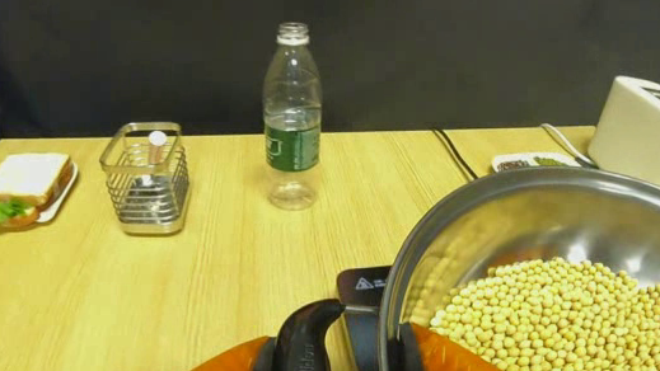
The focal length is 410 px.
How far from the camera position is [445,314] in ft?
0.732

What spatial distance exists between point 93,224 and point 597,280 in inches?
19.41

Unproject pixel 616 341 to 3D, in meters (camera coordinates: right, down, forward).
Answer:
(0.176, 0.118, 0.191)

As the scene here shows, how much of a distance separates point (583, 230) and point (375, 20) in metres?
0.500

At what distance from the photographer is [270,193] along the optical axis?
0.470m

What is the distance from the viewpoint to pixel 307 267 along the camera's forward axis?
392mm

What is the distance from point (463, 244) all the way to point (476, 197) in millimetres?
32

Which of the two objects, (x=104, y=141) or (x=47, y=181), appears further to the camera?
(x=104, y=141)

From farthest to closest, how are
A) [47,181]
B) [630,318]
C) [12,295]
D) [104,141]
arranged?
1. [104,141]
2. [47,181]
3. [12,295]
4. [630,318]

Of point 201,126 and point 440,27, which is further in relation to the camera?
point 201,126

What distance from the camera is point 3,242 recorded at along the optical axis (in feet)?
1.174

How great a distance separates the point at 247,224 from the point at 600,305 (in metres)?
0.354

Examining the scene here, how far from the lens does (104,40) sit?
0.574 meters

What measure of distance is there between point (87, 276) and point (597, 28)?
3.108 ft

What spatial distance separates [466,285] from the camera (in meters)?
0.237

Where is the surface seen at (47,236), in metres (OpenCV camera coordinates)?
(-0.321, 0.077, 0.382)

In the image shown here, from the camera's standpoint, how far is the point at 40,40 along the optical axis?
1.814 feet

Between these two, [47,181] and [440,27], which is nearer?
[47,181]

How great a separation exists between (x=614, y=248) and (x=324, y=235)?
0.284 m

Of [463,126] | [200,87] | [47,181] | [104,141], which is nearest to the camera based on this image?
[47,181]

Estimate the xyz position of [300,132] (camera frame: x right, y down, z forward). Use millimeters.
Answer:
(-30, -62, 417)

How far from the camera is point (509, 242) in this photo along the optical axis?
245mm

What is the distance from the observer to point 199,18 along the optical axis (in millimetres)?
573
